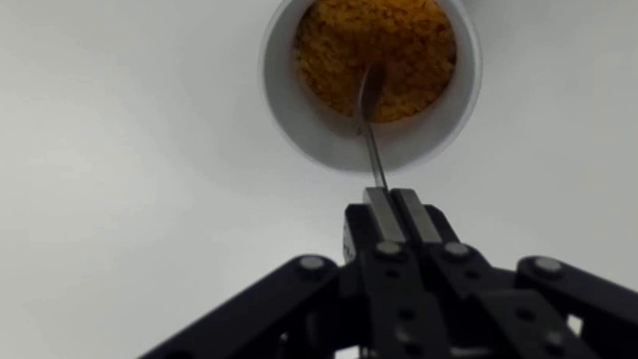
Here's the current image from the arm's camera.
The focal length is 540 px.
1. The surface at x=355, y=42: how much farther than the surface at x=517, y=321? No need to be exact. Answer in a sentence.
Seen from the camera, the surface at x=355, y=42 lies further off than the surface at x=517, y=321 by about 15 cm.
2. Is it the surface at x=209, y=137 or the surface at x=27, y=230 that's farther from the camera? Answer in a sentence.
From the camera's viewpoint, the farther of the surface at x=209, y=137 and the surface at x=27, y=230 is the surface at x=27, y=230.
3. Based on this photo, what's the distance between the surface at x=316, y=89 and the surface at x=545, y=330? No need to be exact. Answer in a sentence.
Between the surface at x=316, y=89 and the surface at x=545, y=330, the distance is 18 cm.
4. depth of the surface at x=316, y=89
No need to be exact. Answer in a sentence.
The distance between the lens and the surface at x=316, y=89 is 26 cm.
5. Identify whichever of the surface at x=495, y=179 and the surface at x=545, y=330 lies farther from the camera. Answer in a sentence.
In this photo, of the surface at x=495, y=179 and the surface at x=545, y=330, the more distant one is the surface at x=495, y=179.
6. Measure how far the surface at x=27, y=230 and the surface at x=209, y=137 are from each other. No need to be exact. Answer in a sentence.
The actual distance between the surface at x=27, y=230 and the surface at x=209, y=137 is close to 18 cm.
